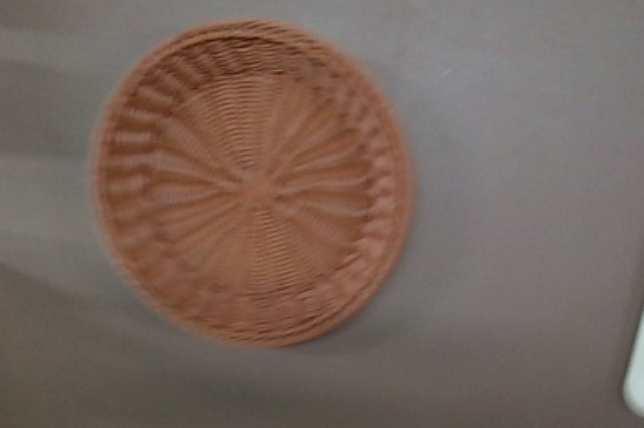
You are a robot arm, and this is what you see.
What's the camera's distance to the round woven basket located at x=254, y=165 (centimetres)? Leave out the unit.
61.9

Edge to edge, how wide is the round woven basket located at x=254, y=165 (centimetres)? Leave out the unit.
28.8

